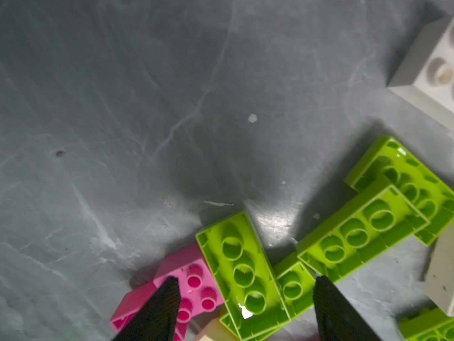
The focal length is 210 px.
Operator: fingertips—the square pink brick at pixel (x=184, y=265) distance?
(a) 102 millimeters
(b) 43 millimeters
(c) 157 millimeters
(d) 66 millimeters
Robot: b
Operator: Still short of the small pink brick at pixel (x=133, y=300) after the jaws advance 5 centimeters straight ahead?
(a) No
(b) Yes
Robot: a
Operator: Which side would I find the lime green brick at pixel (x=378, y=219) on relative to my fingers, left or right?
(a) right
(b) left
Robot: a
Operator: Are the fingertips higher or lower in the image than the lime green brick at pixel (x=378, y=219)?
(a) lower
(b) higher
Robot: a
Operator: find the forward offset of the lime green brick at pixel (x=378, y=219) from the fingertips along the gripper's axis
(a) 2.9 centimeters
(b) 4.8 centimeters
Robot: a
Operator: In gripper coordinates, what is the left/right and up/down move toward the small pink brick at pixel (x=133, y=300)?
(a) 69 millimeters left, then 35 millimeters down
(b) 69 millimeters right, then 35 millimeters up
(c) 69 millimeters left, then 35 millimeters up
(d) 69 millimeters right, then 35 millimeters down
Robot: a
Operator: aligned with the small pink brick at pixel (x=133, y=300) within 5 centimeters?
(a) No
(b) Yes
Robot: a
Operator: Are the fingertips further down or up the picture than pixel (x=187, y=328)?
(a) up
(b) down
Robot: a
